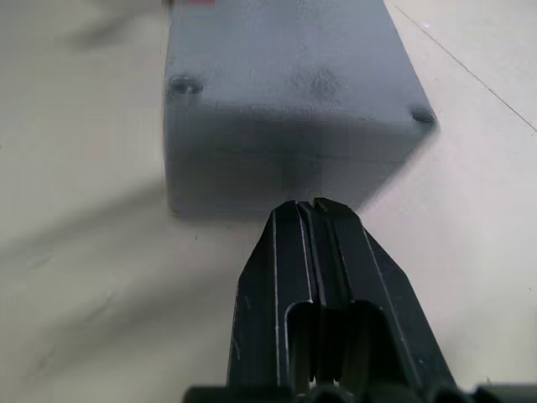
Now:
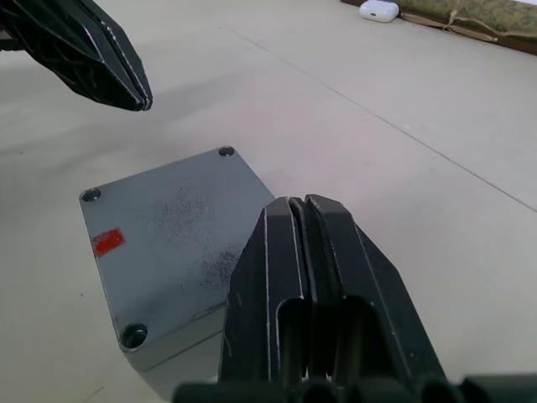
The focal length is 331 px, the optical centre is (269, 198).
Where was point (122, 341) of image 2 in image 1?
moved
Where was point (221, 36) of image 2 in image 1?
out of view
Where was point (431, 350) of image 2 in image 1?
on the gripper
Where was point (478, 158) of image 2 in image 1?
[494, 69]
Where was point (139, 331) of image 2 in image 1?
moved
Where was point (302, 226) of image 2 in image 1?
on the gripper
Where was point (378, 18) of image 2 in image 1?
out of view
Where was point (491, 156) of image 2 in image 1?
[506, 70]
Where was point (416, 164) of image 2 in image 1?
[435, 62]
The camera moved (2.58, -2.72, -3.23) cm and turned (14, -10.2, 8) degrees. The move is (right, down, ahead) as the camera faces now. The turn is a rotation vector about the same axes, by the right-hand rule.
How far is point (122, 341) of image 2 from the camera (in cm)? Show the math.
Match in image 1: it moved, so can't triangulate
Depth by eye ≈ 8.9 cm
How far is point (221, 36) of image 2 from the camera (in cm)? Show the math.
Match in image 1: out of view, so can't triangulate
Depth by eye ≈ 38.9 cm
